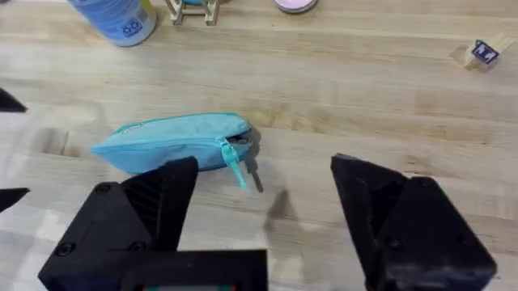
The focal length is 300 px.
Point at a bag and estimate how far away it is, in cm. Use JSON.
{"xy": [174, 143], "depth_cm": 38.9}
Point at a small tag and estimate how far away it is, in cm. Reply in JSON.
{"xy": [485, 52], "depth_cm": 40.8}
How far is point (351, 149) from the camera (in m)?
0.445
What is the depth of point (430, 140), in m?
0.432
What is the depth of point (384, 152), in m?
0.436
